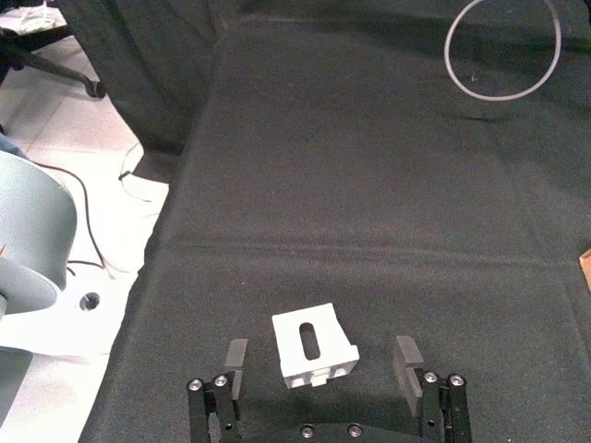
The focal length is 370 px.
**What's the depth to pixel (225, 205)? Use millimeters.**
249 mm

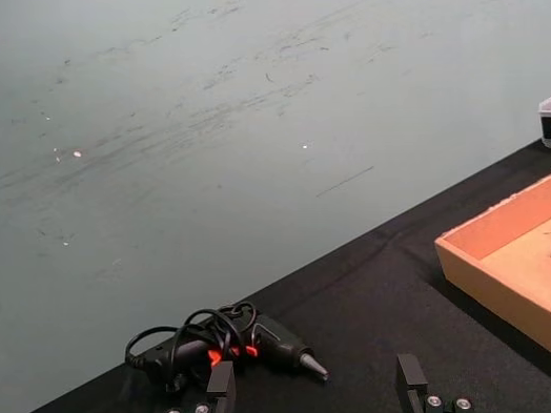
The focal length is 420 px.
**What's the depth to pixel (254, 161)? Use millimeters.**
673 mm

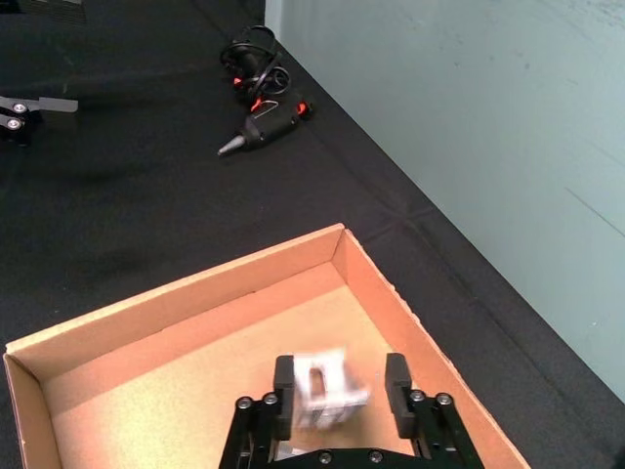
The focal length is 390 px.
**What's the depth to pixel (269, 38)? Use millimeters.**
405 mm

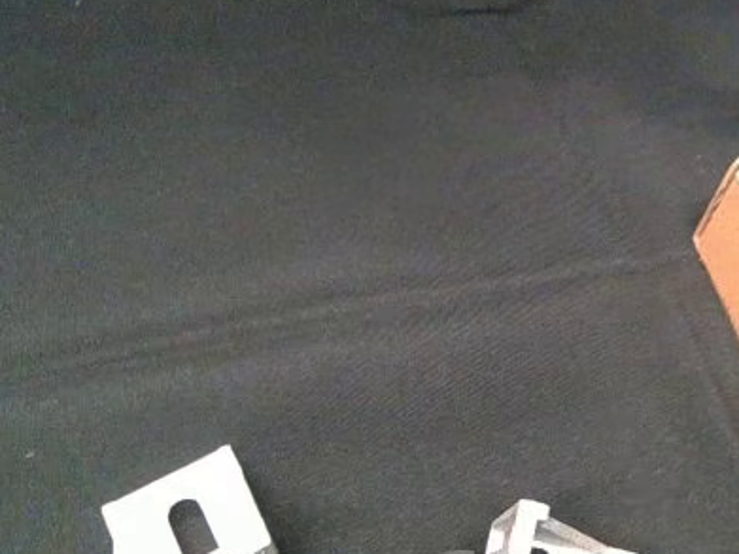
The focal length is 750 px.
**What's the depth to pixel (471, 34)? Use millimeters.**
297 mm

